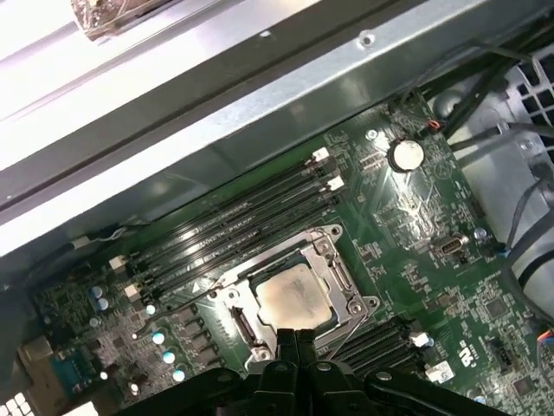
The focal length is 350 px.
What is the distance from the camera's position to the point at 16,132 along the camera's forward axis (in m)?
0.257

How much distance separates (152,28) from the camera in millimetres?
256

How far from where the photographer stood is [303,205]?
9.15 inches

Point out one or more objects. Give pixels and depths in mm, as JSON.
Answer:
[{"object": "cpu cover", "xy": [339, 276], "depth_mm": 229}]

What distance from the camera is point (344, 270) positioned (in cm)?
22.9

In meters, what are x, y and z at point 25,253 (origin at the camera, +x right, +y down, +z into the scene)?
(-0.113, 0.019, 0.154)

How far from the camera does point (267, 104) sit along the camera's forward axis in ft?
0.279

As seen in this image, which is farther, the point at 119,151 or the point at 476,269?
the point at 476,269

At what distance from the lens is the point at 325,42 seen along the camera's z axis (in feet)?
0.277

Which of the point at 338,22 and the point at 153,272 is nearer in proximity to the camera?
the point at 338,22

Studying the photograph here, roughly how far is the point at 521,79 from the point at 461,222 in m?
0.104

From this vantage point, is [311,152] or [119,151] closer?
[119,151]

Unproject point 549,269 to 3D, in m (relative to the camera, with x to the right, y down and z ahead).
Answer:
(0.201, 0.042, 0.248)

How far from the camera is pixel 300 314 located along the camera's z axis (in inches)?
8.95

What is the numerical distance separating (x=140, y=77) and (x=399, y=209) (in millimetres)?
212

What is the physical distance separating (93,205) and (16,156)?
0.760 ft

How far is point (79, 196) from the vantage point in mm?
85

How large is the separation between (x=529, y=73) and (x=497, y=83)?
2.2 centimetres
